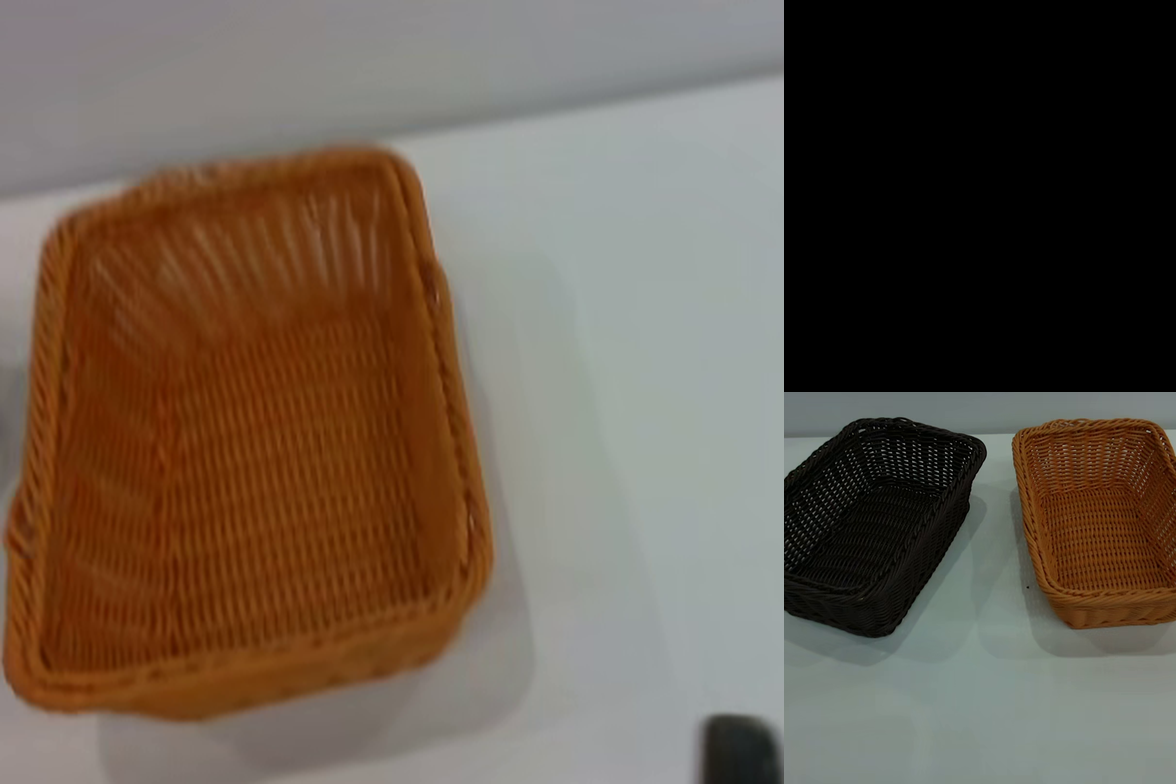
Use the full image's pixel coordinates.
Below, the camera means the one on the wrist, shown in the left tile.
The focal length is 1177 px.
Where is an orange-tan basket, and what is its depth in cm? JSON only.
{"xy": [245, 427], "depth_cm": 60.8}
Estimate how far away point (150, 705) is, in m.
0.45
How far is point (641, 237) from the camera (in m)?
0.68
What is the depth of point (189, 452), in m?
0.60
